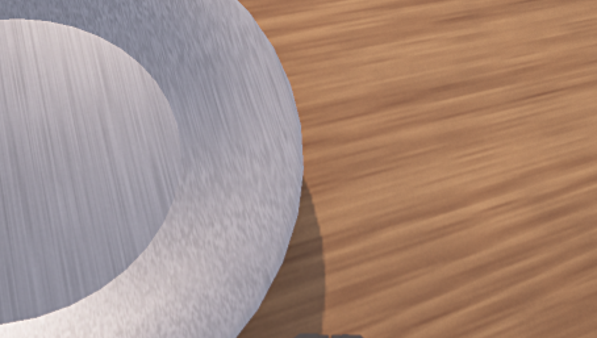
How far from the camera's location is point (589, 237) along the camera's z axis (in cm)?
27.6

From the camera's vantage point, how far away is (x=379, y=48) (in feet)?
0.964

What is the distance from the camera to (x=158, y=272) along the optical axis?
223mm

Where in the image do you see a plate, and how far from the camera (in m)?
(8, 182), 0.229 m

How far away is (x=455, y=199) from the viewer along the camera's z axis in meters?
0.269

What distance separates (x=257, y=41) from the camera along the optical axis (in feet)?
0.840
